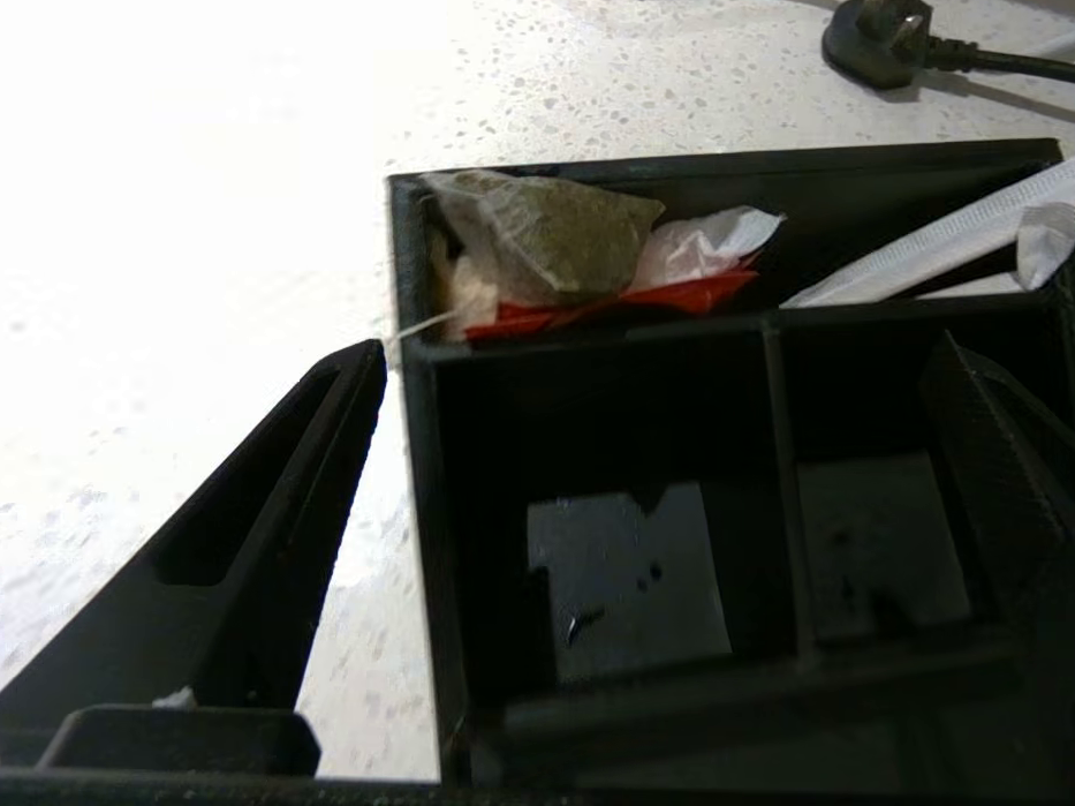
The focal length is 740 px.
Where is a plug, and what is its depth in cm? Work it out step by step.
Location: (877, 28)
Opposite edges: (823, 35), (929, 35)
Size in pixels = 929 - 823 = 106 px
Actual size ≈ 3.9 cm
Distance from the camera = focal length × actual size / size in pixels = 740 × 3.9 / 106 = 27.2 cm
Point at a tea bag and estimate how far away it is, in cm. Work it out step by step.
Location: (549, 236)
Opposite edges: (530, 306), (544, 178)
Size in pixels = √((544 - 530)² + (306 - 178)²) = 129 px
Actual size ≈ 2.6 cm
Distance from the camera = focal length × actual size / size in pixels = 740 × 2.6 / 129 = 14.9 cm
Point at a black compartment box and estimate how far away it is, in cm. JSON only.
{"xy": [596, 554], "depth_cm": 22.0}
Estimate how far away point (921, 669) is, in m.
0.163
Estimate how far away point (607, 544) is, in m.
0.221
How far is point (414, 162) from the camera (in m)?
0.259
